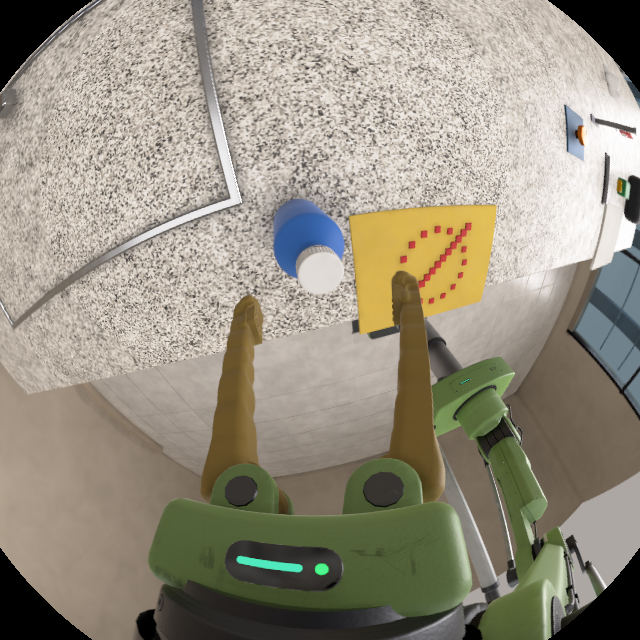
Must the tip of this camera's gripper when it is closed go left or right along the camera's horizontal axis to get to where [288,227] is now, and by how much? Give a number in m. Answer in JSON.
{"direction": "left", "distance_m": 0.037}

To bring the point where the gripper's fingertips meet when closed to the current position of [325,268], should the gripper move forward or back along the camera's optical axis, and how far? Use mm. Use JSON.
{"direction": "forward", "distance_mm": 31}

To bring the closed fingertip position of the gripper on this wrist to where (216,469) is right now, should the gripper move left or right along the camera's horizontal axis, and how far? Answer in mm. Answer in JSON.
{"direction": "left", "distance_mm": 34}

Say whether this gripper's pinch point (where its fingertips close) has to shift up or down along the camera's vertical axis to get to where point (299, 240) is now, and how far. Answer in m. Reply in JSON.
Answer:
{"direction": "up", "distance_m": 0.063}

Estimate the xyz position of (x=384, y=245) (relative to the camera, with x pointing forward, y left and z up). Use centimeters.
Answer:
(43.0, -12.5, 14.4)

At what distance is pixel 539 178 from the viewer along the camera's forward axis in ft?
1.189

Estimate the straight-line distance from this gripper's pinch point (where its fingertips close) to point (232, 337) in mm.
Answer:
75

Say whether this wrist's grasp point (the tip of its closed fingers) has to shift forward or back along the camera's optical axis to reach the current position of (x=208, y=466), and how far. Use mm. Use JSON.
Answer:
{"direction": "back", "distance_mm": 117}

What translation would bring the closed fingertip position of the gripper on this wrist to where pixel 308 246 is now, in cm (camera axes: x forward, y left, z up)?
(4.7, 1.5, 5.4)

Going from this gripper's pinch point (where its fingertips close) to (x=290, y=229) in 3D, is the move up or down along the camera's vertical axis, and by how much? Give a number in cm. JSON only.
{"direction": "up", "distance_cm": 7.9}

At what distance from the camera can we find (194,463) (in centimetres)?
288.7

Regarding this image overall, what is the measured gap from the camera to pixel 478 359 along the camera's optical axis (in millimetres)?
2474

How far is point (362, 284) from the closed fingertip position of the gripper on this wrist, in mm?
318

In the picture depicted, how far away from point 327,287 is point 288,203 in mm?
194

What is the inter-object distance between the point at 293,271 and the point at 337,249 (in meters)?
0.054

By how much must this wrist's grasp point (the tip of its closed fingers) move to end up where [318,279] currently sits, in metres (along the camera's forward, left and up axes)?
(0.037, 0.005, 0.019)

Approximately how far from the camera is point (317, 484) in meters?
3.358

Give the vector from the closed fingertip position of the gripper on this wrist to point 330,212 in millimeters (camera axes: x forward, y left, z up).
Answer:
(208, -14, 169)

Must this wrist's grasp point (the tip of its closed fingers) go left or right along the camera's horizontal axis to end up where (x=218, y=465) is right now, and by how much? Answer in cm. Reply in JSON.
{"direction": "left", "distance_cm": 3.4}

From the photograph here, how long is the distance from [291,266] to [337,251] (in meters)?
0.052
